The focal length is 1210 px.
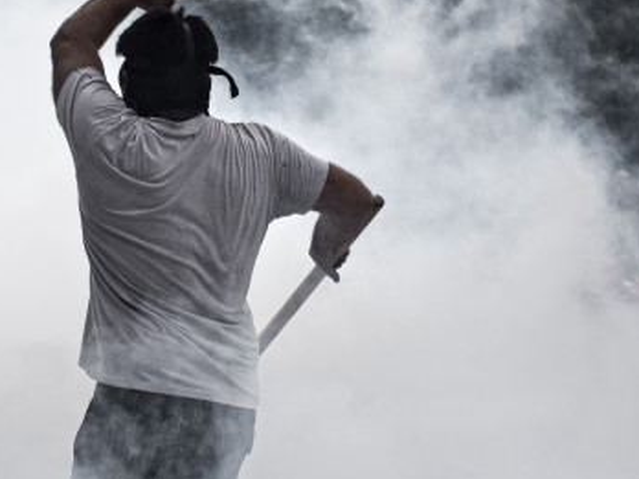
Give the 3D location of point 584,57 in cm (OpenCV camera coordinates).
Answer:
(291, -200, 1364)

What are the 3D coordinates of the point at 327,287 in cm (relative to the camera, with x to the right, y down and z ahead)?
(4, 24, 608)

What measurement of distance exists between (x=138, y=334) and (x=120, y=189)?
25 cm

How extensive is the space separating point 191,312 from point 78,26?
0.56m

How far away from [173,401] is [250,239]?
31 centimetres

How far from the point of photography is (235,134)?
82.3 inches

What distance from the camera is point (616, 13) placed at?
18.3 meters

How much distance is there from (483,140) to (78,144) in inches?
240

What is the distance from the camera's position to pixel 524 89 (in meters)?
9.69

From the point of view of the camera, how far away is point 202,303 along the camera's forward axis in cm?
208

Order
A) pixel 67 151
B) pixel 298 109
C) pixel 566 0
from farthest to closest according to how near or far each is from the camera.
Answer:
pixel 566 0 → pixel 298 109 → pixel 67 151

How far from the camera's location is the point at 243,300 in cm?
217

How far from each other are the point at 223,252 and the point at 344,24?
689cm

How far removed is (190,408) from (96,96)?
557mm

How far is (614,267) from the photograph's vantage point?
10662 millimetres

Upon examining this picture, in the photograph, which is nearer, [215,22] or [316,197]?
[316,197]

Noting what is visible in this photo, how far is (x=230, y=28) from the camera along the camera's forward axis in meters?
10.1

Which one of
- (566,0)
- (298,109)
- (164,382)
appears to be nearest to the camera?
(164,382)

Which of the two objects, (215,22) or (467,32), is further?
(215,22)

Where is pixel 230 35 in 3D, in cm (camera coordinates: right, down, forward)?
(-73, -166, 988)

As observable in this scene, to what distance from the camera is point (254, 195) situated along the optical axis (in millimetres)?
2115

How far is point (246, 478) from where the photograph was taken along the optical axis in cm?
371

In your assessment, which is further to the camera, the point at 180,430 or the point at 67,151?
the point at 67,151
